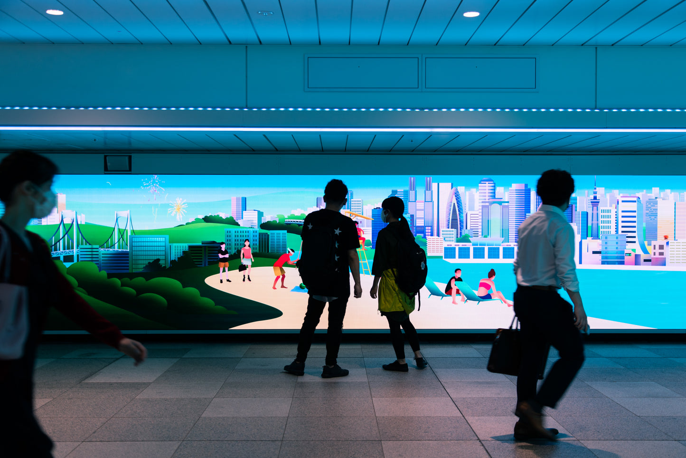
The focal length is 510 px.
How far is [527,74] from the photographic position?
510cm

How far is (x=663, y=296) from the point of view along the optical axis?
6.39 meters

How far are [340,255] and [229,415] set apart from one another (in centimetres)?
168

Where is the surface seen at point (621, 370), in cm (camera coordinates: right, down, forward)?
(283, 143, 521)

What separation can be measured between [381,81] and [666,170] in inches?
156

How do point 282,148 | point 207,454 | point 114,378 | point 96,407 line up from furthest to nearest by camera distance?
point 282,148
point 114,378
point 96,407
point 207,454

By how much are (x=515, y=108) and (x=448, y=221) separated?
6.11ft

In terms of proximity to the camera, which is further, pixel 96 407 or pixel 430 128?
pixel 430 128

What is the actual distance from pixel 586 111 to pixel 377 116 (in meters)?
2.06

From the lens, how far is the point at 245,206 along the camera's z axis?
21.5ft

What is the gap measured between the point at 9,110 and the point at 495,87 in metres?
4.72

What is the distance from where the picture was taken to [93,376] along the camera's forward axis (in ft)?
16.3

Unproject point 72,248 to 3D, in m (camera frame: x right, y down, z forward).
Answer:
(-3.38, 0.24, 6.42)

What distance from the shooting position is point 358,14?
440 centimetres

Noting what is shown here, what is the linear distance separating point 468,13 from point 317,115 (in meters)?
1.64

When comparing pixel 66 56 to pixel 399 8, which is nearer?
pixel 399 8

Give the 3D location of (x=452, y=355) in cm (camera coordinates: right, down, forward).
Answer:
(125, 145, 588)

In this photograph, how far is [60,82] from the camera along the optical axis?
5078mm

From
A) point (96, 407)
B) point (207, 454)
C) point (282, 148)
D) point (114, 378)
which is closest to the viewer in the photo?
point (207, 454)

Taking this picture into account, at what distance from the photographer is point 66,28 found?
468cm

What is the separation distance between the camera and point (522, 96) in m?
5.11

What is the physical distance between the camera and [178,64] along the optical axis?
16.8 feet

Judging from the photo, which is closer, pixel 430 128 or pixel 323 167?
pixel 430 128
